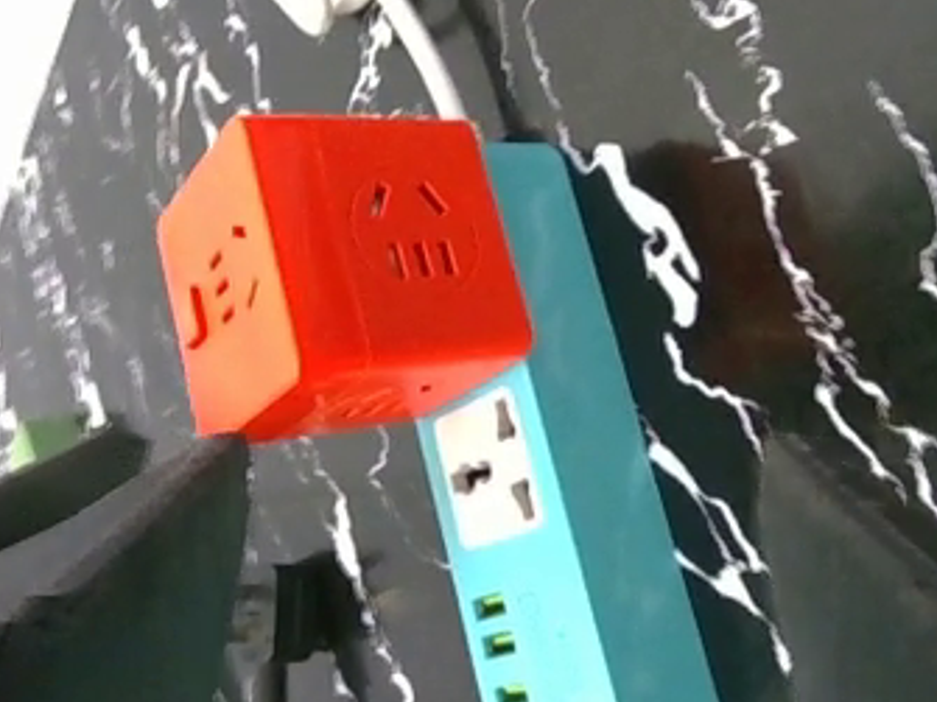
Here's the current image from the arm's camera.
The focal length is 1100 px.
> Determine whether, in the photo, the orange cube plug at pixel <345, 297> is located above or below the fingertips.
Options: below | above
above
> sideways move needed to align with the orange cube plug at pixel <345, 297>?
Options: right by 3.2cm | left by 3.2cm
left by 3.2cm
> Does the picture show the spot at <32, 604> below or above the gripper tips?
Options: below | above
below
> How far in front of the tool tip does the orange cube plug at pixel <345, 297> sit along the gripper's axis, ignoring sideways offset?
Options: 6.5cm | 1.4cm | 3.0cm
6.5cm
